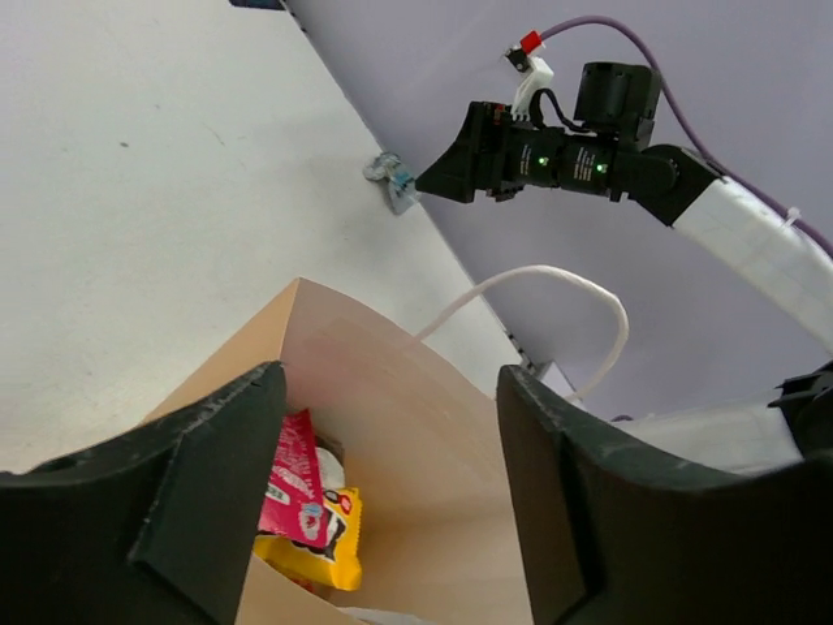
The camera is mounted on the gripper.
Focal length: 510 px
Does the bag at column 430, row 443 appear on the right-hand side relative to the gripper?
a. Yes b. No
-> a.
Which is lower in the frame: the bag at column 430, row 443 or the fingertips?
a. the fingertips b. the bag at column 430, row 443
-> b.
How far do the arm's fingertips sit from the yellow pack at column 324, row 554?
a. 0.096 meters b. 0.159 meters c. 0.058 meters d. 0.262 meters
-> b.
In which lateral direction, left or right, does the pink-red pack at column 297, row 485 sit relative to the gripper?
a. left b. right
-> a.
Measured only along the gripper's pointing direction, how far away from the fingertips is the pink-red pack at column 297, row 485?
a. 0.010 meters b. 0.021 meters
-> b.
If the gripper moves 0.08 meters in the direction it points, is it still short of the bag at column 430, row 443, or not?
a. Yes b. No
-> b.
